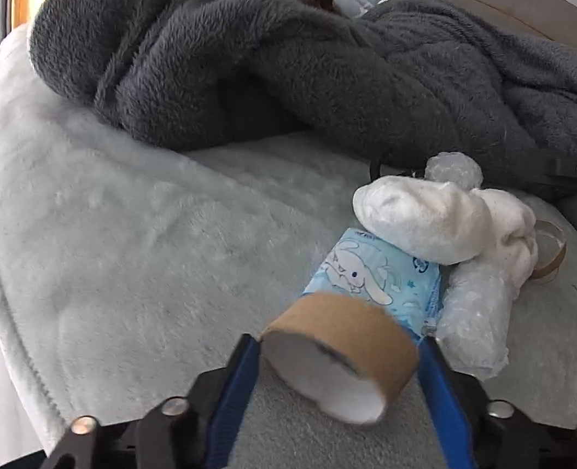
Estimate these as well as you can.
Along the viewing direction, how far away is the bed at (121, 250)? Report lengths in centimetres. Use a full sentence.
Relative to the camera, the bed at (121, 250) sits at a depth of 15.4 cm.
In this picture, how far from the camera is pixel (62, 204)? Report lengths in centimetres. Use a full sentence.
The distance from the camera to pixel (62, 204) is 17.1 cm.
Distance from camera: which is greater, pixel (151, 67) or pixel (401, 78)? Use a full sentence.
Between pixel (151, 67) and pixel (401, 78), the greater distance from the camera belongs to pixel (401, 78).
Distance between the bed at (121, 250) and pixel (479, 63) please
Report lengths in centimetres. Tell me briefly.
Straight-line distance, the bed at (121, 250) to pixel (479, 63): 41.8 cm.
